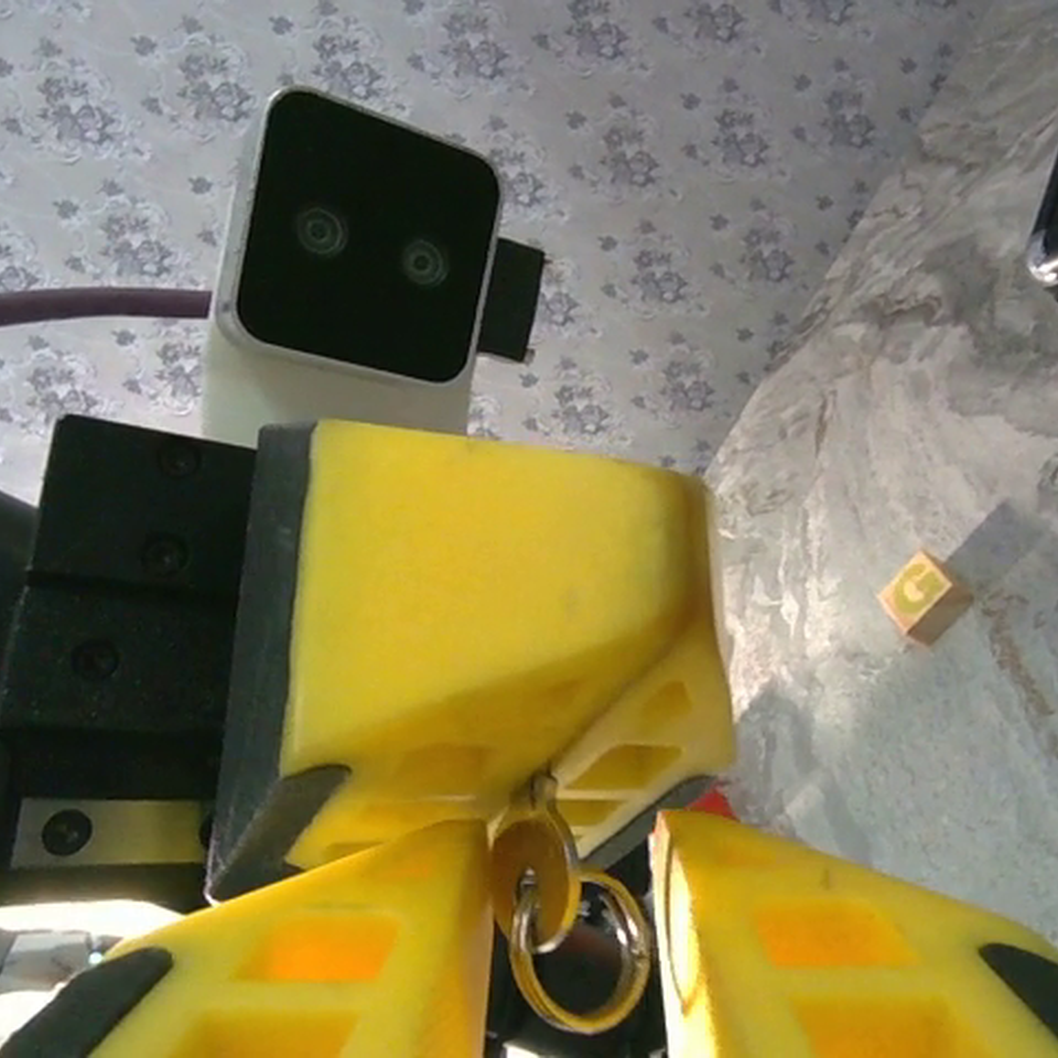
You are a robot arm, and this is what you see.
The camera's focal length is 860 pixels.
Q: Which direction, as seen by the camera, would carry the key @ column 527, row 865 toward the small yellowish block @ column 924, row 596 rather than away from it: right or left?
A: right
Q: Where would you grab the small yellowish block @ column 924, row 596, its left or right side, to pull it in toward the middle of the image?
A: left
